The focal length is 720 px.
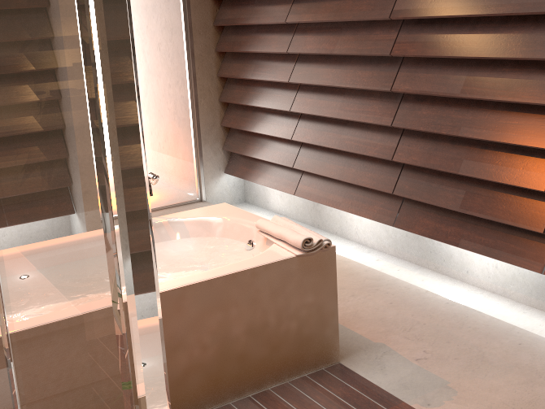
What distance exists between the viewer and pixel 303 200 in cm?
510

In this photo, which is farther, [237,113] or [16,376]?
[237,113]

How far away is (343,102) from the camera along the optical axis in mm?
4291

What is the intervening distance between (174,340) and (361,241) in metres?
2.29

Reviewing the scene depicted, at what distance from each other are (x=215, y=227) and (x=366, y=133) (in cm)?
129

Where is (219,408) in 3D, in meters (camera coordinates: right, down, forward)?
(-0.20, 0.75, 2.66)

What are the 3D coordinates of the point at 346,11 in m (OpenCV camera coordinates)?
(0.42, -1.09, 4.07)

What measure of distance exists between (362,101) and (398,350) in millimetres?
1644

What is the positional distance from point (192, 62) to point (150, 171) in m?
0.87

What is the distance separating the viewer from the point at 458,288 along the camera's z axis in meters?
3.84

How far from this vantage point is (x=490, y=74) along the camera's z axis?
132 inches

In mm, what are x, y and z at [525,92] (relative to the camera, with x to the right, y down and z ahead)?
(1104, -490, 3154)

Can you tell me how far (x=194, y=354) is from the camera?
258 cm

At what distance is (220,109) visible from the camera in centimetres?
554

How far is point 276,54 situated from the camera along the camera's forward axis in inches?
192

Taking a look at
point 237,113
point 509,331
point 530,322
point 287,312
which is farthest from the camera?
point 237,113

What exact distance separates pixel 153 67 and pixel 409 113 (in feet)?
7.14

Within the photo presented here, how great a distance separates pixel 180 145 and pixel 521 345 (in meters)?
3.16

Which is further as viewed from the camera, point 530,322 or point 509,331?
point 530,322

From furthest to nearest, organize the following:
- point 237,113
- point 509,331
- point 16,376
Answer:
point 237,113
point 509,331
point 16,376

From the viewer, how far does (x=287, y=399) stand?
8.86 feet

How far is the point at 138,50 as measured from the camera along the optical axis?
5128 millimetres

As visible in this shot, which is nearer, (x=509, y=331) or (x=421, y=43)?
(x=509, y=331)
